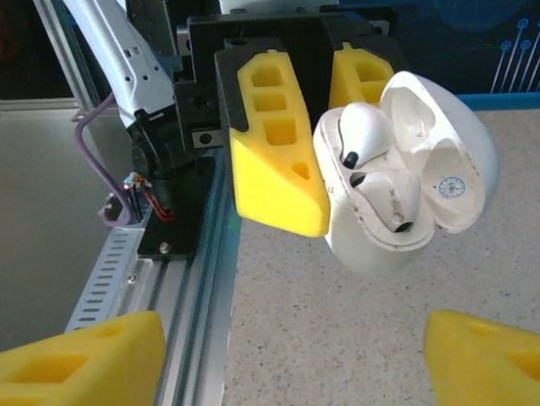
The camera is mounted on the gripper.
To line up with the white earbud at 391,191, should the gripper head left or head right? right
Does the claw lie to the left of the charging case at 440,142 here? (yes/no) yes
